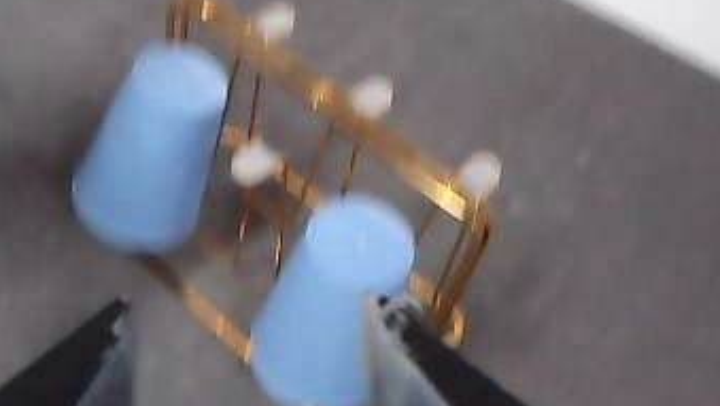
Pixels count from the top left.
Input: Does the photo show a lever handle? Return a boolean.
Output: false
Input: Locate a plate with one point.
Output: not in frame
